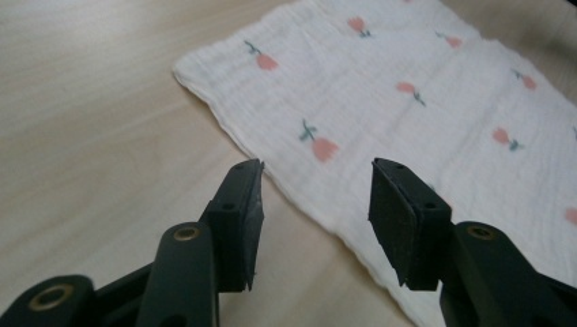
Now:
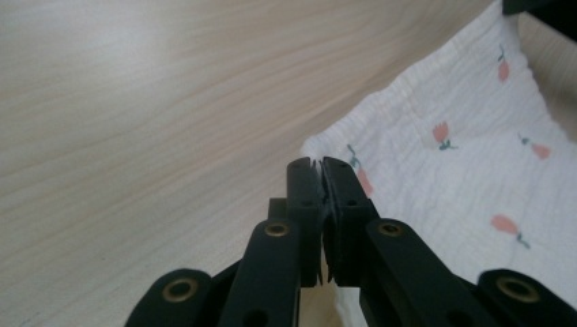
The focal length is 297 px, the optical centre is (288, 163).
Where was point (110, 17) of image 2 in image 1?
out of view
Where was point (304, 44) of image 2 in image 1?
out of view
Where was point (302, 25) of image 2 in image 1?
out of view
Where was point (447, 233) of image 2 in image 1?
[349, 92]
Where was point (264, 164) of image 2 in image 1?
[195, 37]
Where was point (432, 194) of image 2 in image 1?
[340, 66]
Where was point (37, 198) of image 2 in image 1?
out of view
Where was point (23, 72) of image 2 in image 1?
out of view
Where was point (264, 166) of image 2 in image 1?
[195, 39]
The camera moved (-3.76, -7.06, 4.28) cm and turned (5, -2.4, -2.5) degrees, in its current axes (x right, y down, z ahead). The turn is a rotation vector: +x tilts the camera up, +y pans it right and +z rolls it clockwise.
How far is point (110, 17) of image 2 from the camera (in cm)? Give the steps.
Match in image 1: out of view, so can't triangulate
Depth ≈ 20.4 cm
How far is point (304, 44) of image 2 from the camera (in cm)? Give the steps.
Match in image 1: out of view, so can't triangulate
Depth ≈ 24.1 cm
